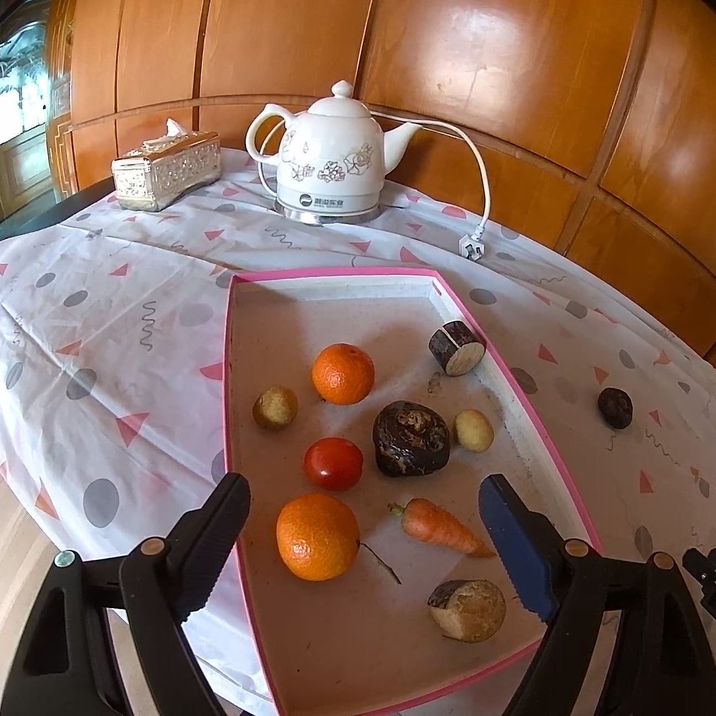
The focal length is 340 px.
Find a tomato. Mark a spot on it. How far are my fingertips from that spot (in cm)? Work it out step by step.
Where the fingertips would meet: at (362, 471), depth ~ 13.1 cm
Tomato: at (334, 461), depth ~ 16.6 cm
Ahead = object depth - fingertip depth = 16.6 - 13.1 = 3.5 cm
Right of the fingertips ~ -1.4 cm
Down from the fingertips ~ 0.4 cm
Distance = sqrt(ahead**2 + right**2 + down**2) = sqrt(3.5**2 + (-1.4)**2 + 0.4**2) = 3.8 cm
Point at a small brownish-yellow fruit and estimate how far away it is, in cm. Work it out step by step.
Position in the image: (276, 408)
Opposite edges: (260, 425), (293, 391)
Apparent size = sqrt((293 - 260)**2 + (425 - 391)**2) = 47 px
True size ~ 2.7 cm
Distance from the camera = focal length * true size / apparent size = 340 * 2.7 / 47 = 19.5 cm
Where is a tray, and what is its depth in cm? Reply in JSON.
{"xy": [355, 642], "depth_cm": 12.7}
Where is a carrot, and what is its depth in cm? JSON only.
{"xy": [428, 523], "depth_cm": 15.5}
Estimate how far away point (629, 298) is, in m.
0.42
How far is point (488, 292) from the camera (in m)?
0.34
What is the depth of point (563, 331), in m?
0.34
